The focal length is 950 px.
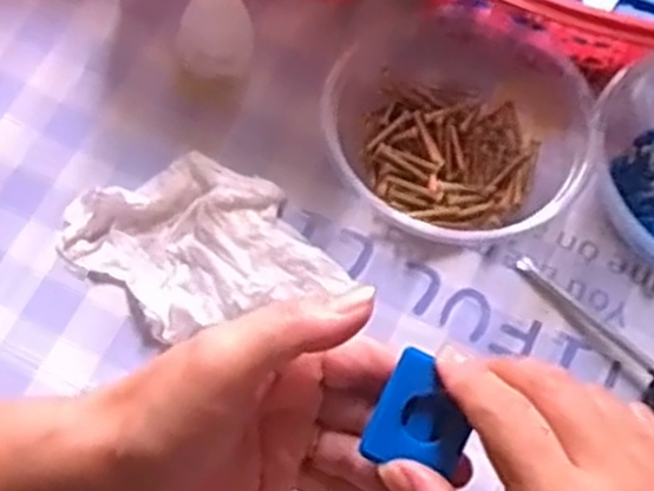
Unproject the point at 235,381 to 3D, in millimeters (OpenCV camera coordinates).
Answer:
(-31, 45, 310)

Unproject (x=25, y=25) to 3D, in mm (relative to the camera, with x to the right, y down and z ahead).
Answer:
(-156, -114, 471)

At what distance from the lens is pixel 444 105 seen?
0.455 meters

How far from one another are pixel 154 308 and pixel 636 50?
242mm

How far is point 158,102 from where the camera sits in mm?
462

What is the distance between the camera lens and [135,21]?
1.566ft

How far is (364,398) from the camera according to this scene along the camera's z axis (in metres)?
0.362

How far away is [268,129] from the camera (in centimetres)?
46.2

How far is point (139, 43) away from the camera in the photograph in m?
0.473

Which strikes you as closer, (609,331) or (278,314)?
(278,314)

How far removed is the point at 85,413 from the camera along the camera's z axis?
1.060 ft

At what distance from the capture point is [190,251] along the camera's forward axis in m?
0.425

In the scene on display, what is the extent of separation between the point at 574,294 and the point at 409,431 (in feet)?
0.403

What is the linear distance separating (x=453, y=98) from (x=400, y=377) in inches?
6.31

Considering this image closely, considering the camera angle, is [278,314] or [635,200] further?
[635,200]

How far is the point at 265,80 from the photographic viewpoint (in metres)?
0.469

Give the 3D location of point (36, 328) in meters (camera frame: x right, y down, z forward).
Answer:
(-0.131, 0.037, 0.413)

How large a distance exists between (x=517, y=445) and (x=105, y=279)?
0.201m

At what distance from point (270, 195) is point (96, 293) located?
0.299ft

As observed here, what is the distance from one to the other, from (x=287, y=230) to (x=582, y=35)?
0.521 feet
